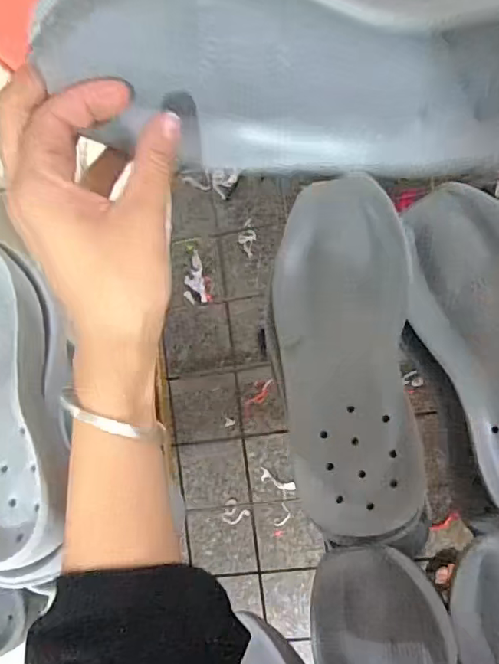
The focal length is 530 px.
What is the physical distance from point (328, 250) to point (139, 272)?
0.723 feet

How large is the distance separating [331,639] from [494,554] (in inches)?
5.66

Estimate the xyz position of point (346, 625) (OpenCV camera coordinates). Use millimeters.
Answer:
(76, 232, 376)

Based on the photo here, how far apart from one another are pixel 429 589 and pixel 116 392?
25.8 centimetres

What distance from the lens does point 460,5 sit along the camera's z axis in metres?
0.270

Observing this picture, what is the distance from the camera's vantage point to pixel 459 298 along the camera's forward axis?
0.436 m

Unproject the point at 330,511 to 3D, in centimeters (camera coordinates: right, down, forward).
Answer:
(6.0, 13.5, 36.9)

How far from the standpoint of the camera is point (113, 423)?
276mm

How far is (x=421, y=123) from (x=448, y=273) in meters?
0.168

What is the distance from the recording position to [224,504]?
1.646 feet

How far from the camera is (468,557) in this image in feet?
1.172

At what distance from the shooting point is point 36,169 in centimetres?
26.7

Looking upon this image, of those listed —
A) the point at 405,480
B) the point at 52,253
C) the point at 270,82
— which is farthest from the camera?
the point at 405,480

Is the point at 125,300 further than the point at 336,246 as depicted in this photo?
No

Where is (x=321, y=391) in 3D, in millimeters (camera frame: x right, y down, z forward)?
(57, 51, 405)

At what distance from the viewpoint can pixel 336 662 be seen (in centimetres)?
37.6

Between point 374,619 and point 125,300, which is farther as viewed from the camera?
point 374,619

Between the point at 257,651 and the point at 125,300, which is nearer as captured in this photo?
the point at 125,300

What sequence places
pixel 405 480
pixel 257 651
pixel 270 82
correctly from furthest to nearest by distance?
pixel 257 651
pixel 405 480
pixel 270 82

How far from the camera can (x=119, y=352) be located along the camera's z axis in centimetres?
27.2

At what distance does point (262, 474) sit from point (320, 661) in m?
0.177

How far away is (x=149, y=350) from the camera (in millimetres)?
278

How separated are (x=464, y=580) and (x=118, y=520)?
0.255m
